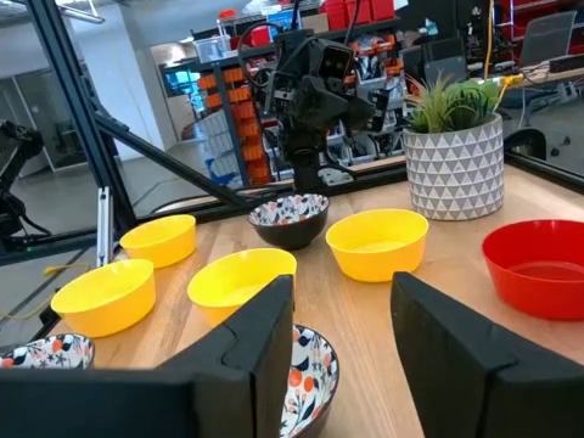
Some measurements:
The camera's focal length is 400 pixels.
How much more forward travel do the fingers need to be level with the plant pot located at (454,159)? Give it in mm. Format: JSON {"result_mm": 407}
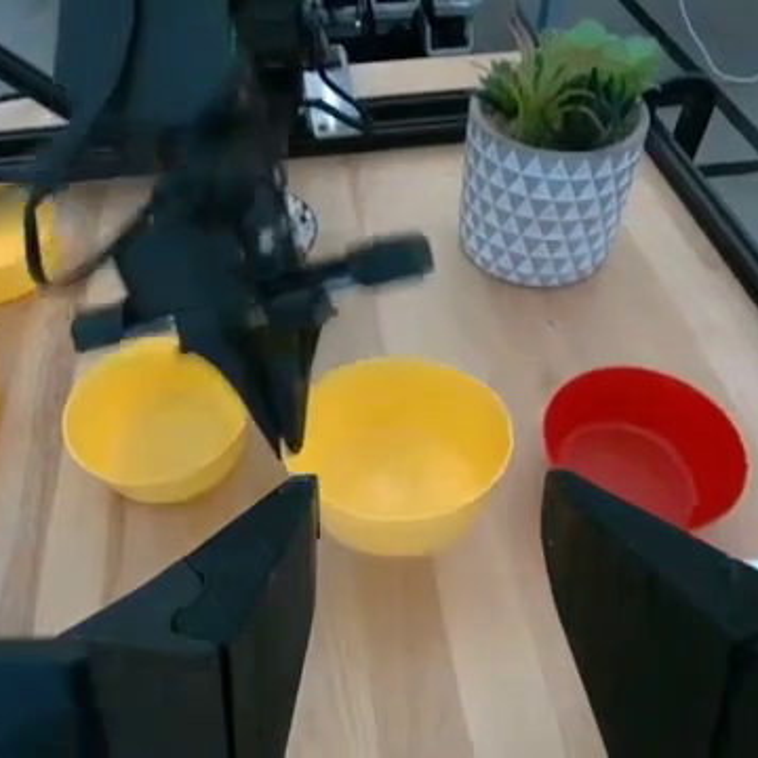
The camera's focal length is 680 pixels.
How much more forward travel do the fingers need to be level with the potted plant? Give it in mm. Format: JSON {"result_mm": 406}
